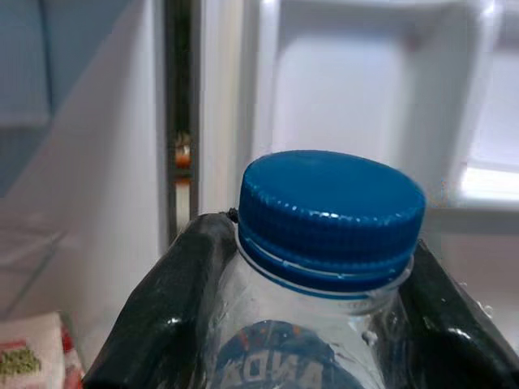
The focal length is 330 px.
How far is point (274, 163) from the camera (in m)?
0.072
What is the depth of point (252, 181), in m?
0.063
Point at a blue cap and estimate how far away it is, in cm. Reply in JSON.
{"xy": [330, 220], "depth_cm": 5.4}
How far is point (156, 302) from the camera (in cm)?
6.0
